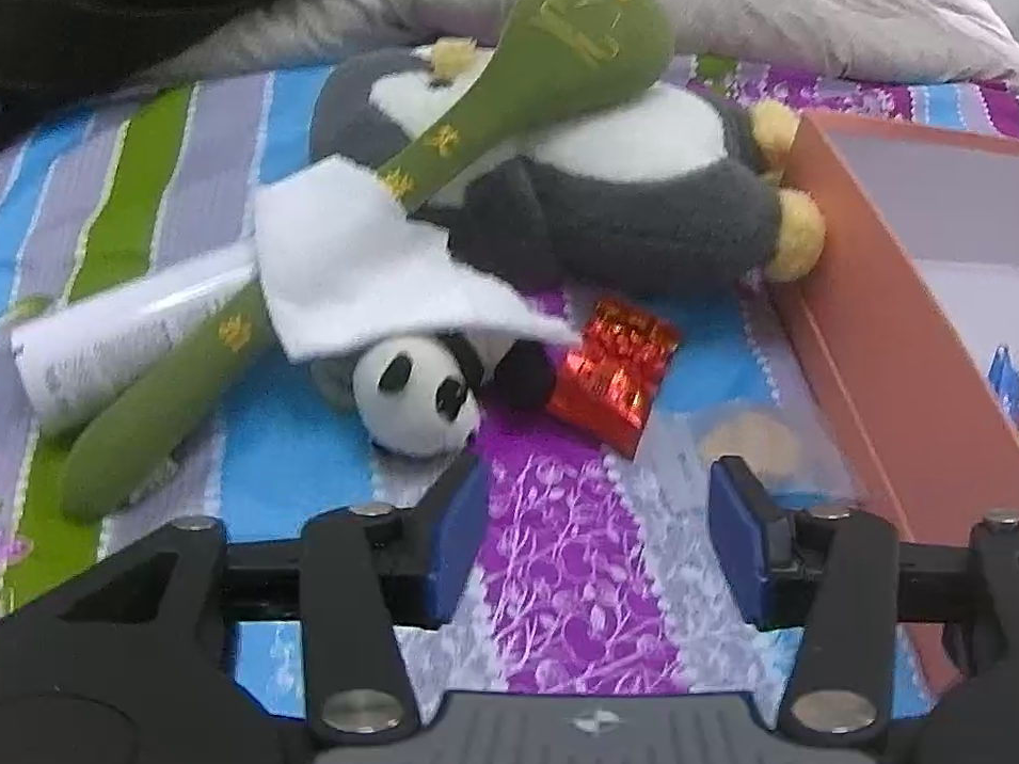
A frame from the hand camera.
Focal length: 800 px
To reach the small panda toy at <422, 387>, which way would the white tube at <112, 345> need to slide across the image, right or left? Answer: Right.
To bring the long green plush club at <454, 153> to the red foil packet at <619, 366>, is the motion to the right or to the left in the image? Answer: Right.
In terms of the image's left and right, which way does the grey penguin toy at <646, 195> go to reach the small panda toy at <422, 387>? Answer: Left.
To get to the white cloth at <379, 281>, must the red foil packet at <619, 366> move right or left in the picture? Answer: Left.
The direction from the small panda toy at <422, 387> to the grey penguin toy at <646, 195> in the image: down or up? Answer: Up.
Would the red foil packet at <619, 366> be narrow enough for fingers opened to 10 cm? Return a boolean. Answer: True
